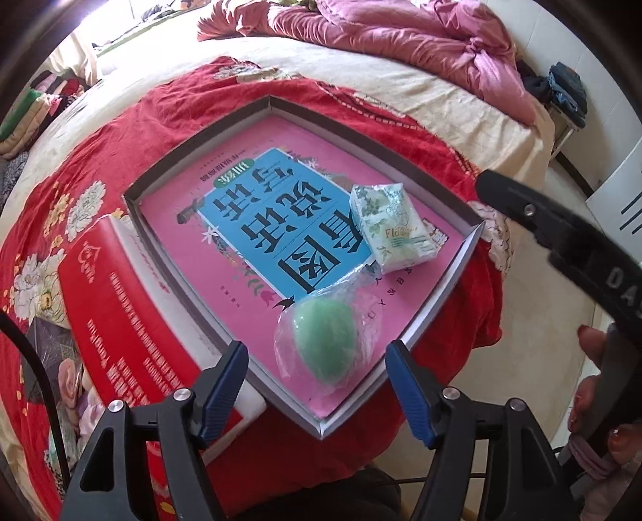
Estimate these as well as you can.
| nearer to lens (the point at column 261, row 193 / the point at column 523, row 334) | the point at column 261, row 193 |
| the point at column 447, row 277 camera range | 18.7 cm |
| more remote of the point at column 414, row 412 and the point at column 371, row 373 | the point at column 371, row 373 |
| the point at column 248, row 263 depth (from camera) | 20.1 cm |
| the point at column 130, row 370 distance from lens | 9.3 cm |
